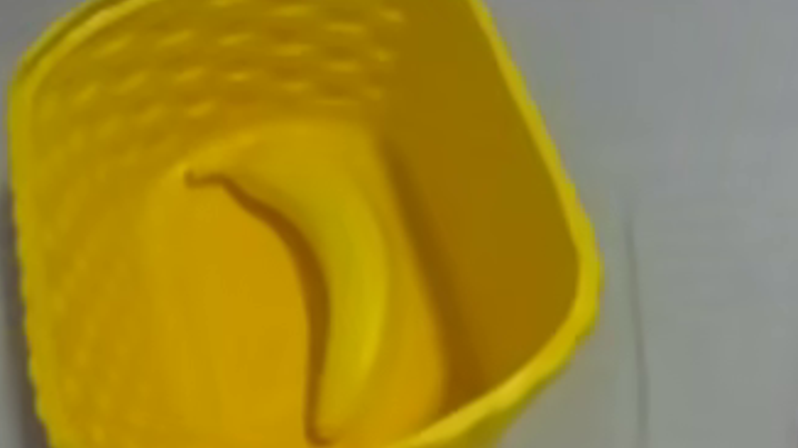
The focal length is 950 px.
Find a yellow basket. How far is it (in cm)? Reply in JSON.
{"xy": [319, 30], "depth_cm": 39.9}
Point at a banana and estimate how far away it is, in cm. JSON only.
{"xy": [302, 165], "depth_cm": 44.5}
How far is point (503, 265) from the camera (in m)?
0.375
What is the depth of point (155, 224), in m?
0.428
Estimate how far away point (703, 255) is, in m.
0.437
